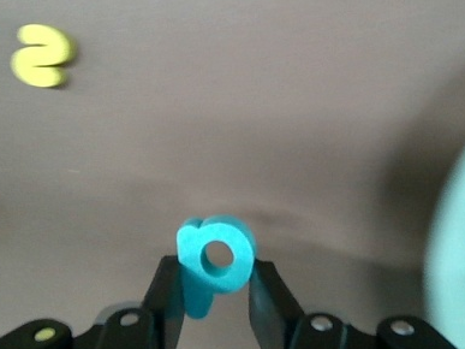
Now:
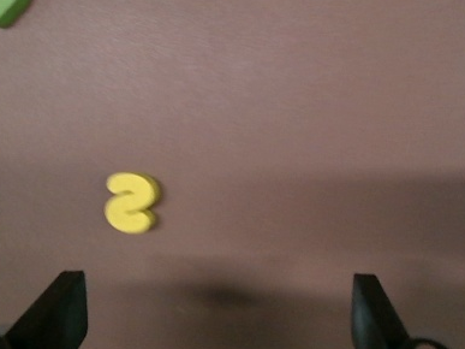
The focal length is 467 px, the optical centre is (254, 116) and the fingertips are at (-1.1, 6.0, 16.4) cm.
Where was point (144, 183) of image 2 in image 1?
[60, 40]
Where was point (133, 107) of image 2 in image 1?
out of view
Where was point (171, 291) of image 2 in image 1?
[66, 153]
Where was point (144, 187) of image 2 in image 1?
[59, 44]
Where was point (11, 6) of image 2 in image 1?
out of view
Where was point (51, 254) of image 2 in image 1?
out of view
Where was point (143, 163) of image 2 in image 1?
[63, 20]
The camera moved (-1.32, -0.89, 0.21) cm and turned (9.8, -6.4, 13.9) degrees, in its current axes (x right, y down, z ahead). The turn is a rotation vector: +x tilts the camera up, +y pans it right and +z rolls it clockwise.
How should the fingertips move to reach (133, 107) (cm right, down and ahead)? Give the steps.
In image 1: out of view, so can't triangulate
Estimated depth ≈ 20.3 cm
Right of the camera = (x − centre x) × depth ÷ focal length = (133 − 254) × 20.3 ÷ 467 = -5.3 cm
Down from the camera = (y − centre y) × depth ÷ focal length = (107 − 116) × 20.3 ÷ 467 = -0.4 cm
Offset = (right, down, depth) − fingertips = (-5.3, -0.4, 20.3) − (-1.1, 6.0, 16.4) = (-4.2, -6.4, 3.9) cm
If I closed now, would that point be between the fingertips? no
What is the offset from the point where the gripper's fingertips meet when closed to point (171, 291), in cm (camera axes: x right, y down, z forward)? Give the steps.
In image 1: (66, 153)
Lens distortion: small
With the camera's turn undone = (66, 153) rotated by (-9.8, 6.4, -13.9) degrees = (142, 270)
Parallax in x = 142 − 171 = -29 px
Pixels from centre = 142 − 254 = -112 px
Depth = (focal length × move right − pixels from centre × move ahead) ÷ parallax = (467 × (-1.32) − (-112) × 0.21) ÷ (-29) = (-616.44 − (-23.52)) ÷ (-29) = -592.92 ÷ (-29) = 20.4 cm
Right of the camera = (x − centre x) × depth ÷ focal length = (171 − 254) × 20.4 ÷ 467 = -3.6 cm
Down from the camera = (y − centre y) × depth ÷ focal length = (291 − 116) × 20.4 ÷ 467 = 7.6 cm
Offset = (right, down, depth) − fingertips = (-3.6, 7.6, 20.4) − (-1.1, 6.0, 16.4) = (-2.5, 1.6, 4.0) cm
If I closed now, would that point be between the fingertips? no
